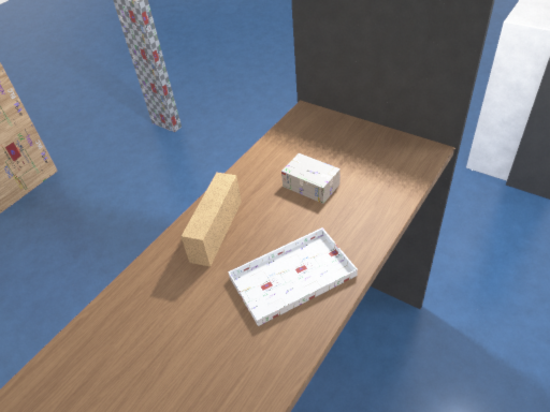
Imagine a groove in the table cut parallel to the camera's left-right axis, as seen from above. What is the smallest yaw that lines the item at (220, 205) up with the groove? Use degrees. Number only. 73
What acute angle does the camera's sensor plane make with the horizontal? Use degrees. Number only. 44
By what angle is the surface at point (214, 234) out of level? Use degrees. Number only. 90
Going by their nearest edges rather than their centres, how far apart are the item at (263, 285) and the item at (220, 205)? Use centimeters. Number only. 6
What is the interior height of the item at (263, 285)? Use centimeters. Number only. 2
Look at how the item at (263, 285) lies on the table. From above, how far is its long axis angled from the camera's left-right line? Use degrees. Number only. 28
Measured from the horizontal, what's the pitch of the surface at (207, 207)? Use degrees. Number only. 0
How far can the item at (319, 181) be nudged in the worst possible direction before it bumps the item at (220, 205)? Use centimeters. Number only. 13
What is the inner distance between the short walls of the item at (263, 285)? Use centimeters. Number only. 26
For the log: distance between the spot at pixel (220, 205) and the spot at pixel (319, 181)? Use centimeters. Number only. 28
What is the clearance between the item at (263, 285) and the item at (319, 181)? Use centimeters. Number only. 11
